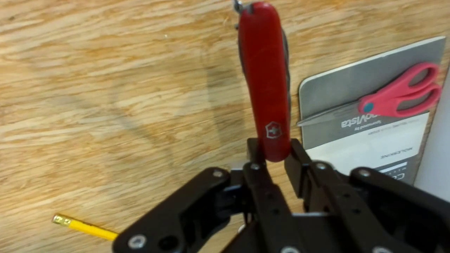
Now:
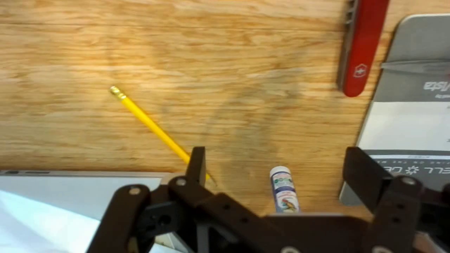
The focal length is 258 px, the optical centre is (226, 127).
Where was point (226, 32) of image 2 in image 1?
[149, 139]
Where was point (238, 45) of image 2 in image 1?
[165, 145]
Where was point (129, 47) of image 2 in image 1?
[60, 179]
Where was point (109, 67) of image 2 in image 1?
[46, 201]
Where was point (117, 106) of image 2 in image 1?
[66, 230]
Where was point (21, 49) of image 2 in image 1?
out of view
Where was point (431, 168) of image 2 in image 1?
hidden
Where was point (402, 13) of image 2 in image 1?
[298, 78]
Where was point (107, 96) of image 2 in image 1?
[52, 225]
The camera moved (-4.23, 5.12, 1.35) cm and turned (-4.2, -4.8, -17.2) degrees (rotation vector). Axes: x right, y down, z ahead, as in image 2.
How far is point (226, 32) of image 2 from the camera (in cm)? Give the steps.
Match in image 1: (149, 139)
Lens distortion: small
With the camera's turn undone = (149, 139) rotated by (4.2, 4.8, 17.2) degrees = (174, 101)
Shift in y = 101 − 32 = 69 px
Pixels from centre = 101 − 127 = -26 px
Depth = (focal length × move down − pixels from centre × move ahead) ÷ shift = (258 × 5.12 − (-26) × 1.35) ÷ 69 = (1320.96 − (-35.1)) ÷ 69 = 1356.06 ÷ 69 = 19.7 cm
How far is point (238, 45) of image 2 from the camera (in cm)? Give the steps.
Match in image 1: (165, 145)
Lens distortion: small
With the camera's turn undone = (165, 145) rotated by (4.2, 4.8, 17.2) degrees = (187, 111)
Shift in y = 111 − 45 = 66 px
Pixels from centre = 111 − 127 = -16 px
Depth = (focal length × move down − pixels from centre × move ahead) ÷ shift = (258 × 5.12 − (-16) × 1.35) ÷ 66 = (1320.96 − (-21.6)) ÷ 66 = 1342.56 ÷ 66 = 20.3 cm
